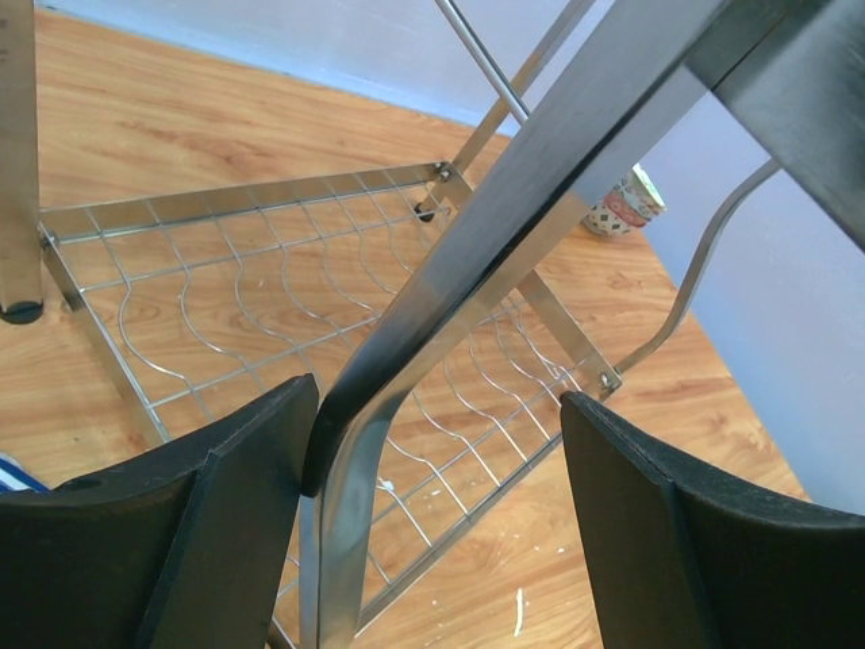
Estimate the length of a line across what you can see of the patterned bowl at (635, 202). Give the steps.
True size ≈ 9.5 cm
Edges: (603, 234), (653, 184)
Apparent size = √((653 - 603)² + (234 - 184)²) = 71 px
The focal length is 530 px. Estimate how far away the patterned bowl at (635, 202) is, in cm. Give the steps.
Distance = focal length × true size / apparent size = 530 × 9.5 / 71 = 70.9 cm
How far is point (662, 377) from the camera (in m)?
0.683
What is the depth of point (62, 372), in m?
0.319
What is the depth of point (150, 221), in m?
0.408
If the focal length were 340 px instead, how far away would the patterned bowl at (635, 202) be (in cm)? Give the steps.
Distance = focal length × true size / apparent size = 340 × 9.5 / 71 = 45.5 cm
